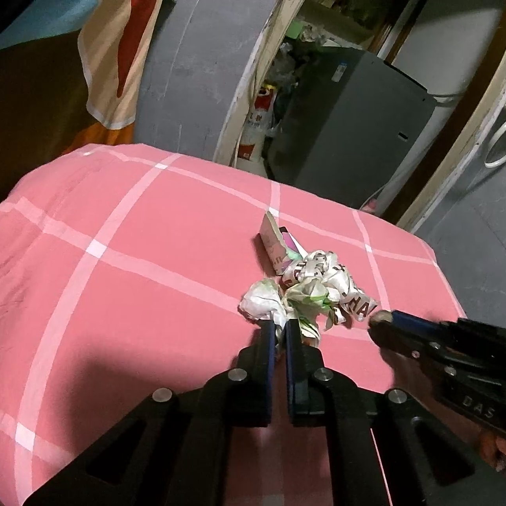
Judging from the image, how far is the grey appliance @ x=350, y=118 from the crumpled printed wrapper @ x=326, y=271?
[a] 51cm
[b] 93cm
[b]
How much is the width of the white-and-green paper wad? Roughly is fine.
2cm
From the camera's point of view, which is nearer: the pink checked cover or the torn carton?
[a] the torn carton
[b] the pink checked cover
[b]
